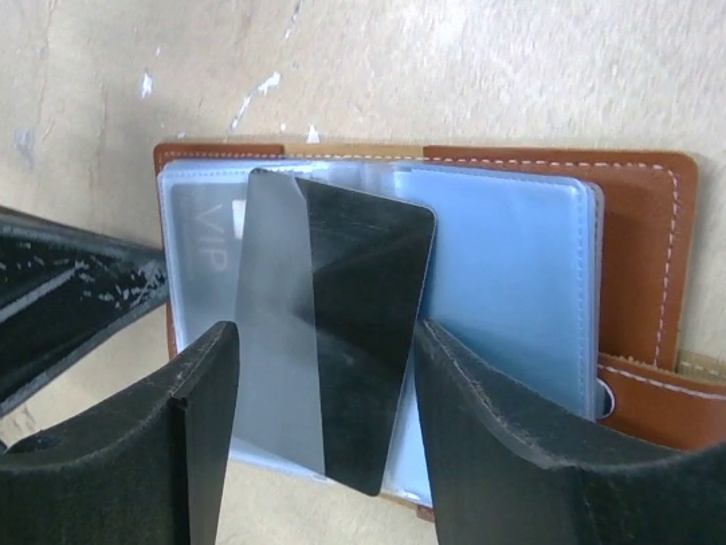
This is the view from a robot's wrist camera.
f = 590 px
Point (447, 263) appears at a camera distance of 14cm.
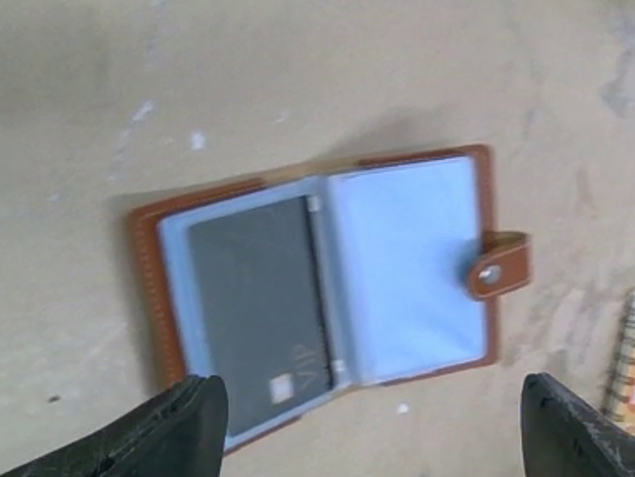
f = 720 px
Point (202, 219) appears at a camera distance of 26cm.
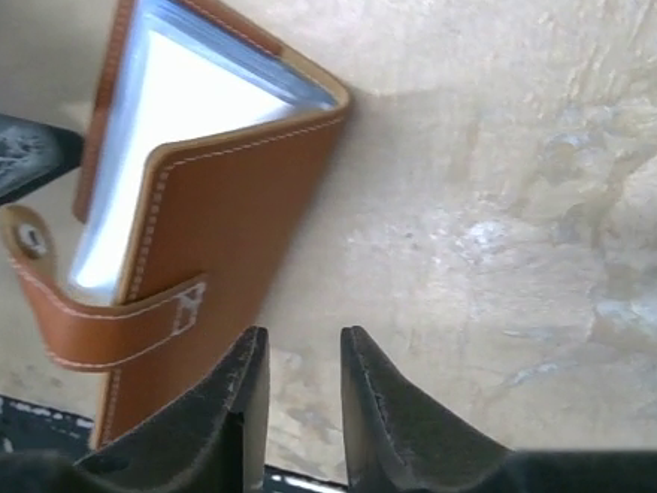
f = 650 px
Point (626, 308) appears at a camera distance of 17cm.
